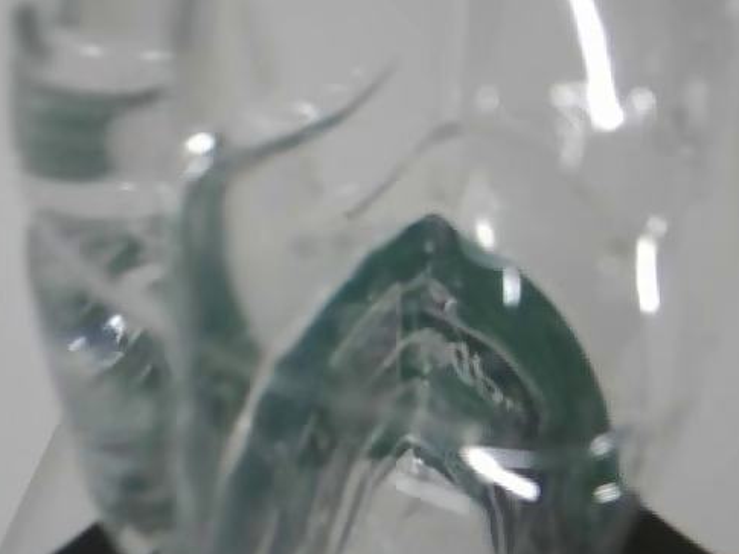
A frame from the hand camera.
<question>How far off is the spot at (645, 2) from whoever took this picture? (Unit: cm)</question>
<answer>about 35.0 centimetres</answer>
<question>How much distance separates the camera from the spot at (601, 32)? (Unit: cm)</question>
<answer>about 35.3 centimetres</answer>
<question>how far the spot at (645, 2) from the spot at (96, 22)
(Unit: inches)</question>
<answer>about 10.5 inches</answer>
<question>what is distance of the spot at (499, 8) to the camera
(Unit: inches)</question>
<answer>about 13.9 inches</answer>
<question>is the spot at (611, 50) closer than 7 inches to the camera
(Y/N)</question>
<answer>N</answer>
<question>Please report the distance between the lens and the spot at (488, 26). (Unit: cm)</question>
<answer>about 35.5 centimetres</answer>
